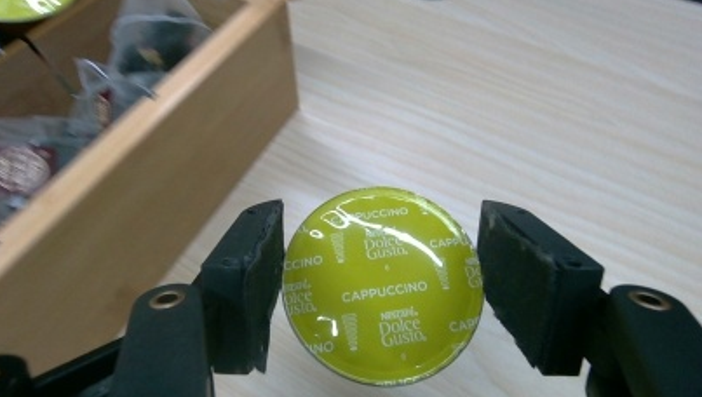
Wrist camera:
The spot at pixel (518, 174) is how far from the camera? 22 centimeters.
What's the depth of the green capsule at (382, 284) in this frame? 9 centimeters.
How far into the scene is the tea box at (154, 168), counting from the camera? 15 centimeters.
